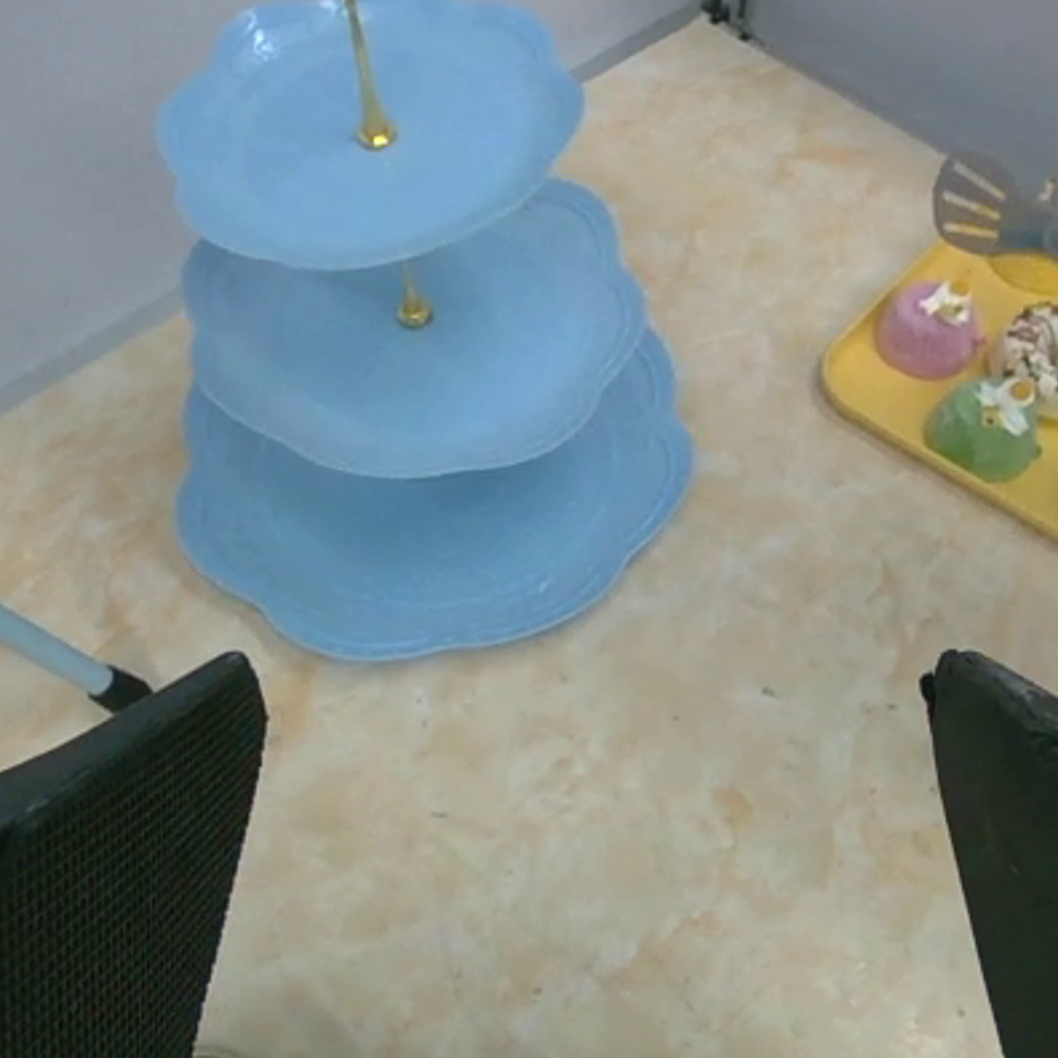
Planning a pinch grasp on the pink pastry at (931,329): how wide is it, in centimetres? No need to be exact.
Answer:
Roughly 5 centimeters.
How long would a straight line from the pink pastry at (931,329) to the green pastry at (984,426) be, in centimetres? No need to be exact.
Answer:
Roughly 7 centimeters.
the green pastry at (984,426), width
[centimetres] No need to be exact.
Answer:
Roughly 5 centimeters.
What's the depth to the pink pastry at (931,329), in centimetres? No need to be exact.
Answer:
Roughly 62 centimeters.
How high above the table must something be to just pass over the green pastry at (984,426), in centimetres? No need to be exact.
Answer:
Roughly 4 centimeters.
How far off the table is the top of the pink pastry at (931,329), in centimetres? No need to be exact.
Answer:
Roughly 4 centimeters.
